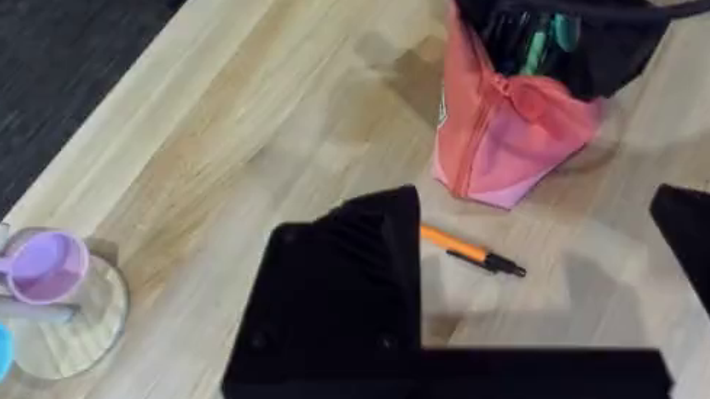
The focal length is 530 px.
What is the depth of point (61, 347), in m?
0.43
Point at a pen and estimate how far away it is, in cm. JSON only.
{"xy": [494, 263], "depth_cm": 41.8}
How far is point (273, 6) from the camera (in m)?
0.54
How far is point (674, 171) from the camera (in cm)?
43.8
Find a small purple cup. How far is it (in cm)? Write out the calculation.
Position in the image: (41, 267)
Endpoints: (26, 240), (49, 302)
Size in pixels = sqrt((49 - 26)^2 + (302 - 240)^2) = 66 px
Physical size ≈ 5.1 cm
Distance from the camera = focal length * physical size / size in pixels = 530 * 5.1 / 66 = 41.0 cm
